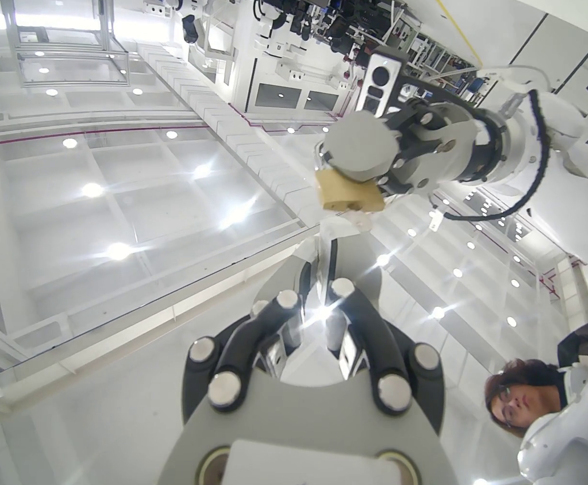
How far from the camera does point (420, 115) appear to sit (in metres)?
0.171

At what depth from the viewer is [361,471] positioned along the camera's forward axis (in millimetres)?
48

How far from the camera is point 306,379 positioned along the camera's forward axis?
2.661 metres

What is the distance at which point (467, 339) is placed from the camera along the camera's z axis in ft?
12.024

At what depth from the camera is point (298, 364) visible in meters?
2.757

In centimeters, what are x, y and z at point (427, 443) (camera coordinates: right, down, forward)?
(3.2, 4.8, 5.2)

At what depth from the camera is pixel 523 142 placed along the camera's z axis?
0.233 metres

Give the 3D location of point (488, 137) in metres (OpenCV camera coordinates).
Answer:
(0.205, -0.111, 0.225)

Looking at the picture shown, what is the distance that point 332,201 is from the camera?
15.7cm

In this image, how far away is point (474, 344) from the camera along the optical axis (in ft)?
11.929

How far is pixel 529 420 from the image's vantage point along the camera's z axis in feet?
1.690

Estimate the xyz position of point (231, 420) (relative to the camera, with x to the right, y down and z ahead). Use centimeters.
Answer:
(-1.6, 4.6, 6.0)
